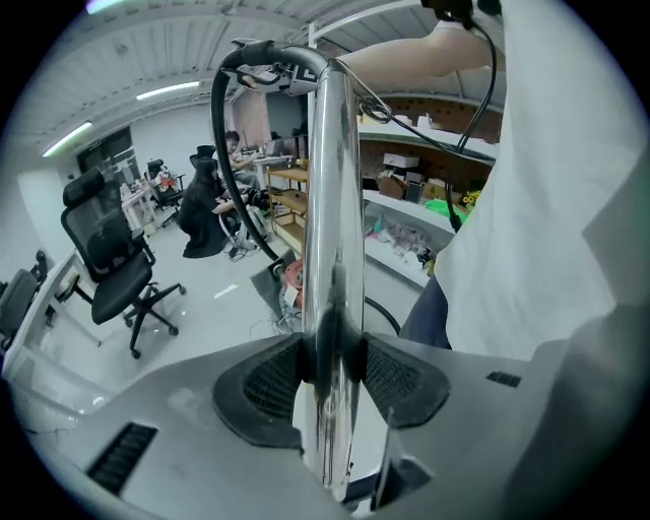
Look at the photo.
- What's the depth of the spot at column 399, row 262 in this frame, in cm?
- About 105.8cm.
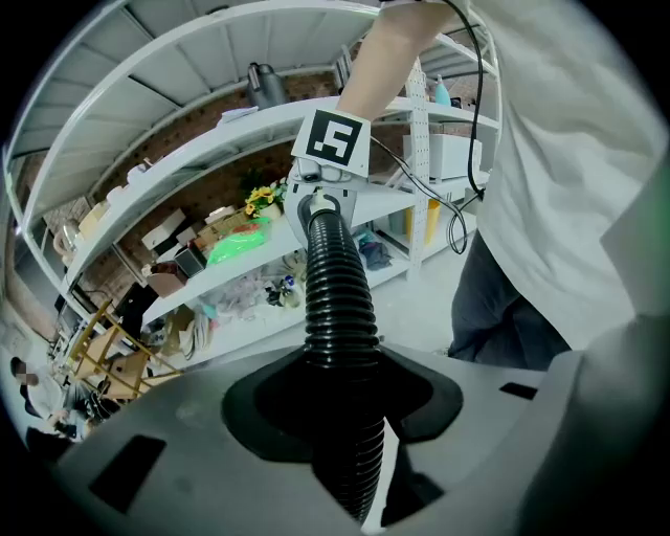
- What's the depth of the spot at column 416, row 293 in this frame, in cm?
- About 100.4cm.
